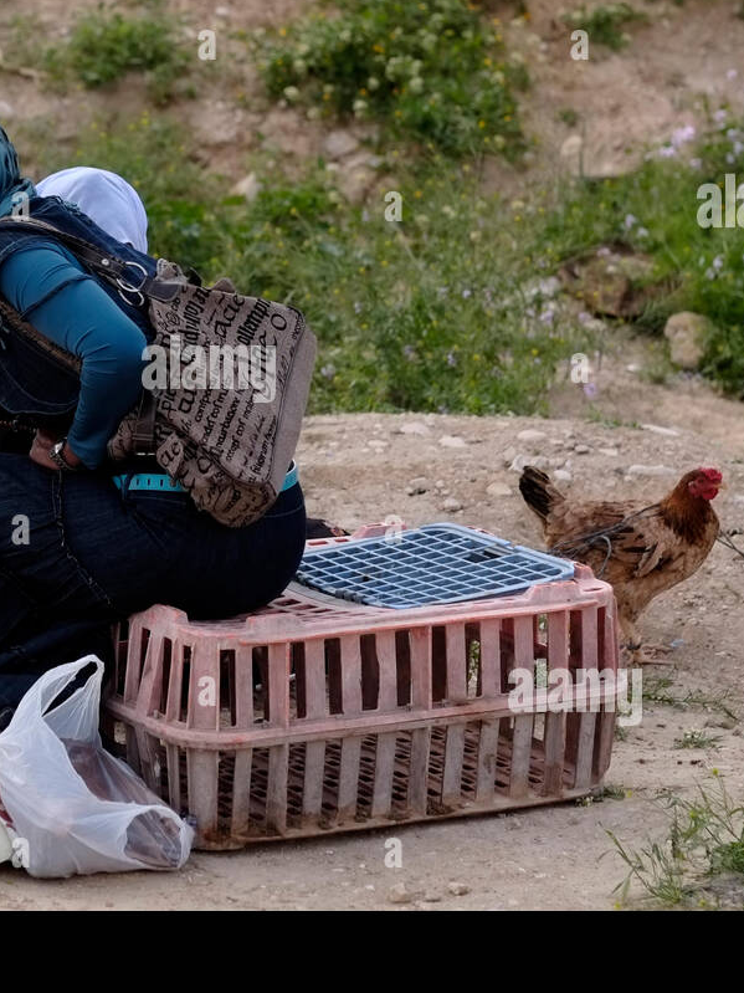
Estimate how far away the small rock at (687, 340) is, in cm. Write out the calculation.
Opposite edges: (687, 311), (687, 370)
Actual size ≈ 27.4 cm
Size in pixels = 370 - 311 = 59 px
Focal length ≈ 1870 px
Depth = focal length · actual size / size in pixels = 1870 · 27.4 / 59 = 868.4 cm
